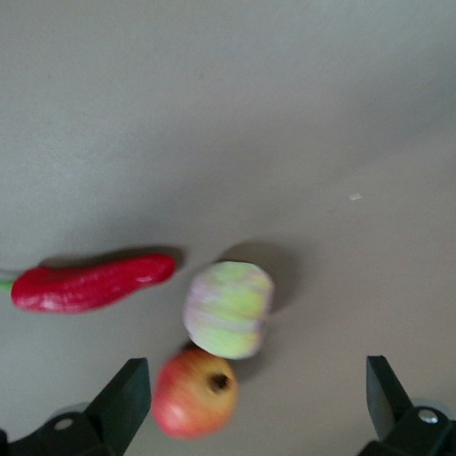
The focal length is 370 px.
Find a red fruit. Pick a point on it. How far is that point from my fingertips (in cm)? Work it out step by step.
Where the fingertips would meet: pixel (258, 363), depth ~ 16.4 cm
Red fruit: pixel (195, 399), depth ~ 31.3 cm
Ahead = object depth - fingertip depth = 31.3 - 16.4 = 14.9 cm
Right of the fingertips ~ -6.4 cm
Down from the fingertips ~ 8.6 cm
Straight-line distance = sqrt(ahead**2 + right**2 + down**2) = sqrt(14.9**2 + (-6.4)**2 + 8.6**2) = 18.4 cm
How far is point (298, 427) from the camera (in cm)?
41.7
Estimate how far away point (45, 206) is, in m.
0.30
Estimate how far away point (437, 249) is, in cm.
32.7
